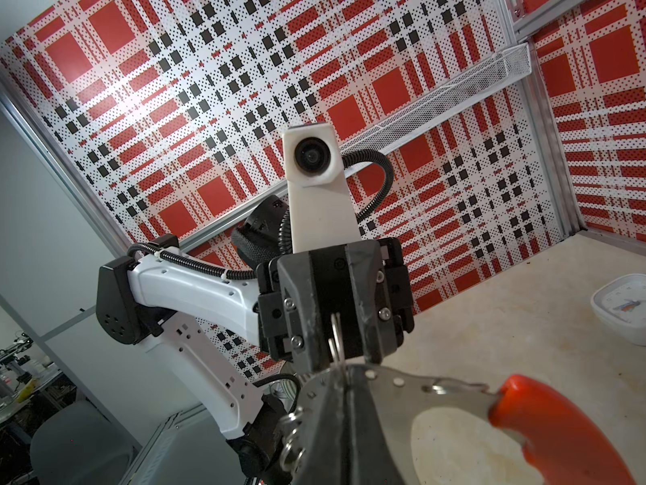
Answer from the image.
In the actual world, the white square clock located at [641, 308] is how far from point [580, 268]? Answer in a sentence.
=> A string stretched from the white square clock located at [641, 308] to point [580, 268] would measure 181 millimeters.
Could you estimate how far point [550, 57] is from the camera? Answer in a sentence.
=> The z-distance from the camera to point [550, 57] is 509 millimeters.
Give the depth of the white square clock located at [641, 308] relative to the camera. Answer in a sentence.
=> Judging by eye, the white square clock located at [641, 308] is 354 millimeters from the camera.
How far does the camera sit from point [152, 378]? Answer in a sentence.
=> Judging by eye, point [152, 378] is 889 millimeters from the camera.
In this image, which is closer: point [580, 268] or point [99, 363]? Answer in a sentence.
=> From the camera's viewpoint, the closer of point [580, 268] and point [99, 363] is point [580, 268].
